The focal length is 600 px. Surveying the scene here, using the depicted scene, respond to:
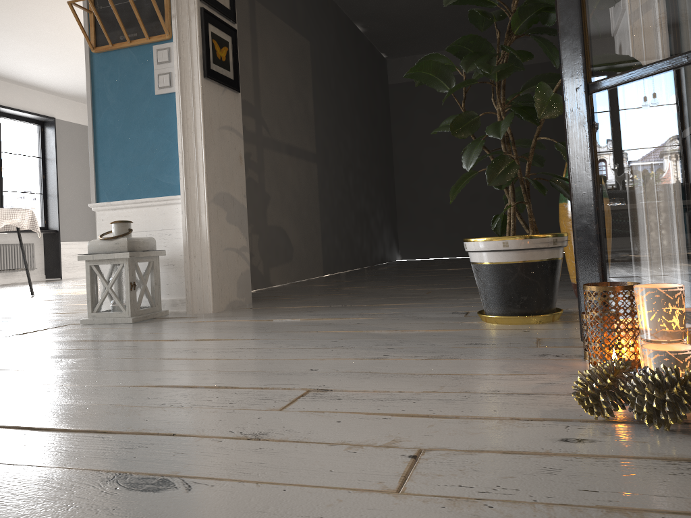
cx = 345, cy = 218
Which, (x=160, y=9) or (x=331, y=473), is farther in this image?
(x=160, y=9)

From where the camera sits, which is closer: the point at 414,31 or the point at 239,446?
the point at 239,446

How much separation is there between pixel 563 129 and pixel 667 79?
23.7 feet

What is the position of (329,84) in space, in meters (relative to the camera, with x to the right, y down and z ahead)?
(-0.17, -1.41, 6.28)

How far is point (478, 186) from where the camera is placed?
8.47 metres

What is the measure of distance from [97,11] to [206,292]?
1.63m

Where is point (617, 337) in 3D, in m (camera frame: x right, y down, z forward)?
(0.54, 0.24, 1.18)

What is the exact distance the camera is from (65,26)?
272 inches

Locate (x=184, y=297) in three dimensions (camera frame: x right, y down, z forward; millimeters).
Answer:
(-811, 398, 3010)

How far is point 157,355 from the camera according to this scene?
181 cm

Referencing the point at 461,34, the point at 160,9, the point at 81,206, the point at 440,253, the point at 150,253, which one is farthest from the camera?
the point at 81,206

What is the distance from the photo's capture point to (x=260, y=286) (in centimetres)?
442

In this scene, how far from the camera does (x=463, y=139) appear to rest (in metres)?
8.54

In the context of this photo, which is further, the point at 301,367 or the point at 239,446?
the point at 301,367

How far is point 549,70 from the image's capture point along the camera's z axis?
8.20 meters

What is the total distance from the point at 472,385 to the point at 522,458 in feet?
1.35

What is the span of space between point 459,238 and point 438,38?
2.79 m

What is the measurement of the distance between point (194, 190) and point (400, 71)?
6.43m

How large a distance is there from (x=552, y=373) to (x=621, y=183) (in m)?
0.50

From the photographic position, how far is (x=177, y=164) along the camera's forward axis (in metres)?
3.04

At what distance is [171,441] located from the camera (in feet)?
3.19

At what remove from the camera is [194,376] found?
4.78 feet

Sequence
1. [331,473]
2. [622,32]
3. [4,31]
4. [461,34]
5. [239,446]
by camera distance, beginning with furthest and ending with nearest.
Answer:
[461,34] > [4,31] > [622,32] > [239,446] > [331,473]
